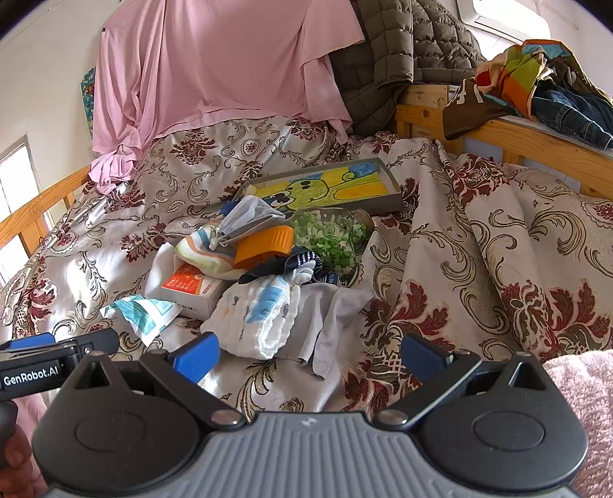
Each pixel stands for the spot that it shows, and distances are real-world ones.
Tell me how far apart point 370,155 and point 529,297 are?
25.09 inches

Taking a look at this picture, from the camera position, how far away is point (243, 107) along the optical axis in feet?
3.270

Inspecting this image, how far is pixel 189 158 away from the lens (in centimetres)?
79.2

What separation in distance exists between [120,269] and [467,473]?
0.550 m

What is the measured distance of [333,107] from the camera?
0.848m

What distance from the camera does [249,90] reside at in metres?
1.021

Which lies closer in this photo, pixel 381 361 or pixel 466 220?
pixel 381 361

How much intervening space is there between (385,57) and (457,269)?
0.704m

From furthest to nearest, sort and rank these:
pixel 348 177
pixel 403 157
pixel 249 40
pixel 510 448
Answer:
pixel 249 40, pixel 348 177, pixel 403 157, pixel 510 448

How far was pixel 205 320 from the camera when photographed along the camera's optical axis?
1.107ft

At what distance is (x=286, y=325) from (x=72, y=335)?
13.25 inches

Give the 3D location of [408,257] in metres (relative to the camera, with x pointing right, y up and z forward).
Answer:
(0.125, 0.012, 0.349)

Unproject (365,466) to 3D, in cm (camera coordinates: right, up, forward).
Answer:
(1.0, -3.7, 4.2)

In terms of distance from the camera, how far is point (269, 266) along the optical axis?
31.1cm

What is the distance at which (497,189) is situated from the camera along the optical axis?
1.083 feet

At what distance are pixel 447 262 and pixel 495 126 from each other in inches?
13.96

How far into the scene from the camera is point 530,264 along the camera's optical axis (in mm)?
240

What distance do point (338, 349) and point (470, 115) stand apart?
0.556 m

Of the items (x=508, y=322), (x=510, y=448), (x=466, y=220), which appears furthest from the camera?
(x=466, y=220)

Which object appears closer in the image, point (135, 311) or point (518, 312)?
point (518, 312)

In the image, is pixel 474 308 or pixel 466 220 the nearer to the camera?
pixel 474 308

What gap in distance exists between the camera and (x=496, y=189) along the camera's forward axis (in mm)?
331

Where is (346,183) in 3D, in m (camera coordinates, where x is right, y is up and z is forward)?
(0.085, 0.197, 0.657)
